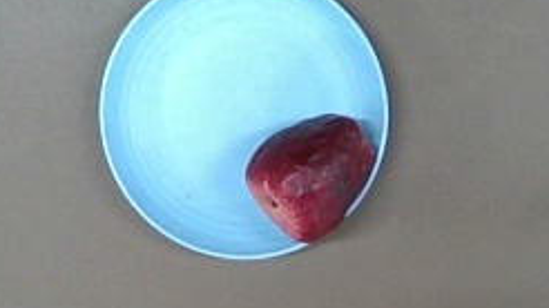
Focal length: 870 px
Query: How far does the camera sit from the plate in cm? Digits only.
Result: 60.9
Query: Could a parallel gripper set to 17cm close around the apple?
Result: yes
